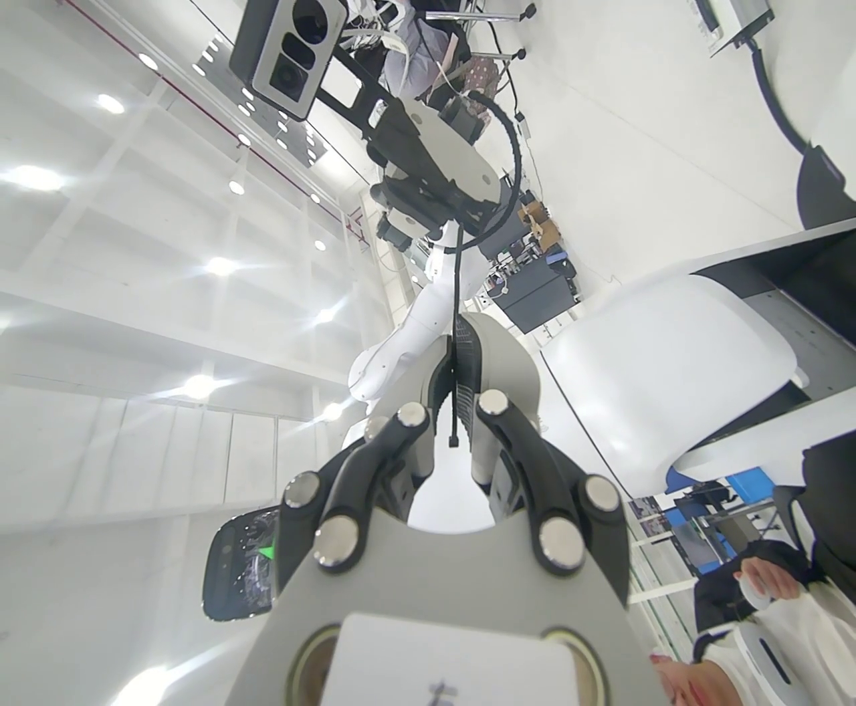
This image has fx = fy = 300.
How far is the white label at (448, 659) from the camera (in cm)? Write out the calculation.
Actual size: about 3.7 cm
Edge pixels: (333, 659), (572, 659)
Apparent size = 572 - 333 = 239 px
Distance from the camera = focal length * actual size / apparent size = 300 * 3.7 / 239 = 4.6 cm
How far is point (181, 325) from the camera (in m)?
3.859
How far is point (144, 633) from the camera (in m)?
2.777
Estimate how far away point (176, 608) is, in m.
3.001
